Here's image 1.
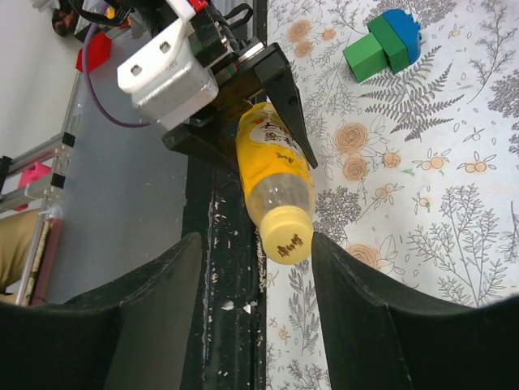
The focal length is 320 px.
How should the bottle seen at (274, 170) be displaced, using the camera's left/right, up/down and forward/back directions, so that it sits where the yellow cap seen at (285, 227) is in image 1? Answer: Right: 0.4 centimeters / down: 3.4 centimeters / back: 4.0 centimeters.
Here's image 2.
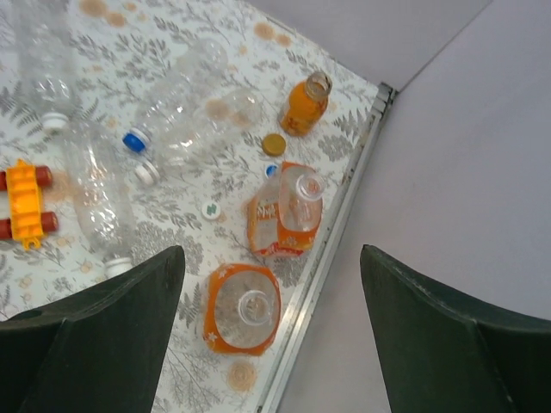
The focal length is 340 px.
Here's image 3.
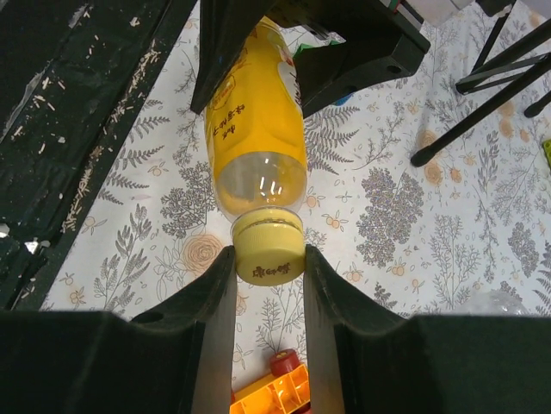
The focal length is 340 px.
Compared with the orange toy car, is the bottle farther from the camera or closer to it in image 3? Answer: Closer.
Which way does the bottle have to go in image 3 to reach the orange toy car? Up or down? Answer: Down.
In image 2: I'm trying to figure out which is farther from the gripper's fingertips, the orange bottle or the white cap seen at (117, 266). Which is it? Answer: The orange bottle.
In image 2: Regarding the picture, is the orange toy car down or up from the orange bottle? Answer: Down.
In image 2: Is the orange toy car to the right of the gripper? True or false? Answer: False.
